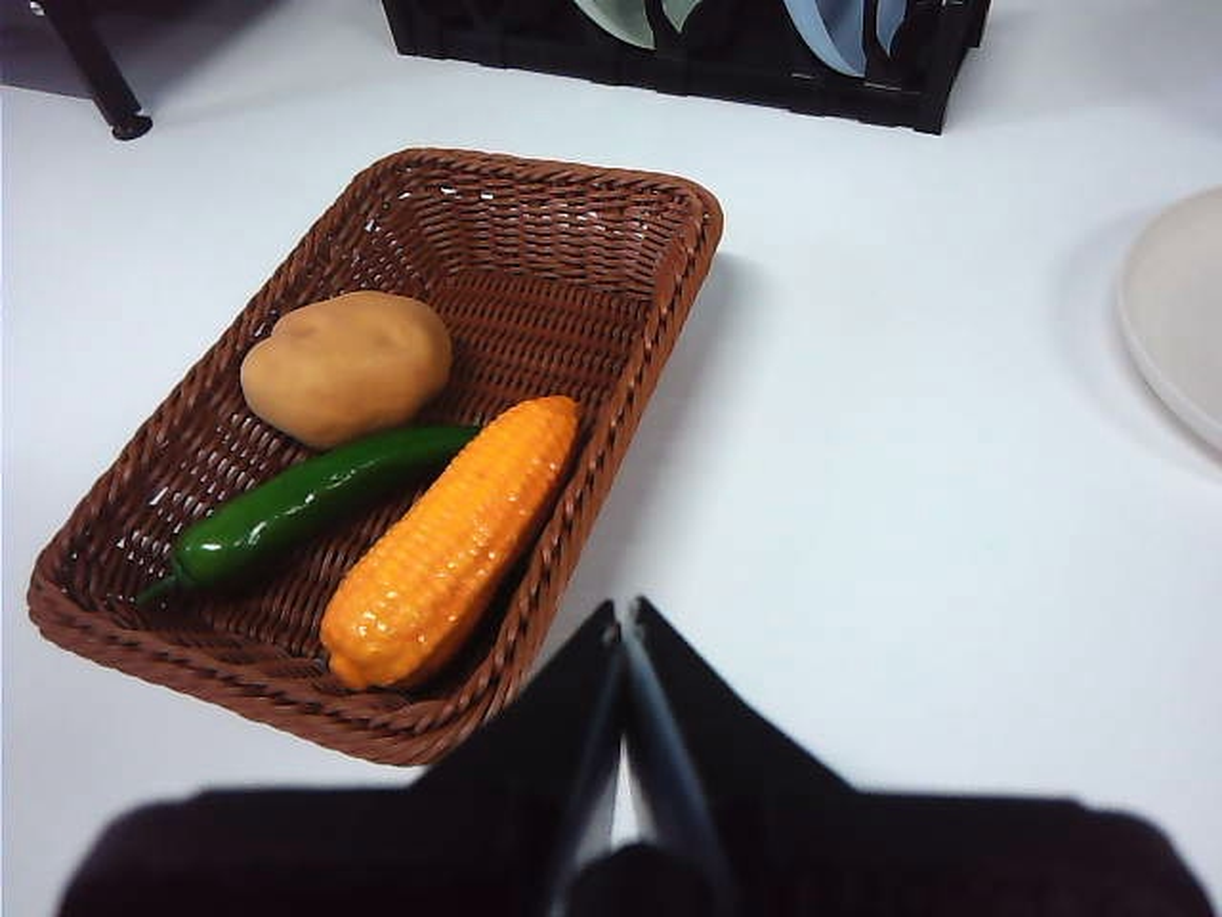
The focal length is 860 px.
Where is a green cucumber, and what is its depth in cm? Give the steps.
Pixel: (306, 501)
Endpoints: (283, 472), (316, 532)
Size in the image = √((316 − 283)² + (532 − 472)²) = 68 px
Physical size ≈ 2.8 cm
Depth = focal length × physical size ÷ size in the image = 860 × 2.8 ÷ 68 = 35.4 cm
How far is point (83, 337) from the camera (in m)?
0.500
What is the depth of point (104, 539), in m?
0.326
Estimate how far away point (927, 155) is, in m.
0.533
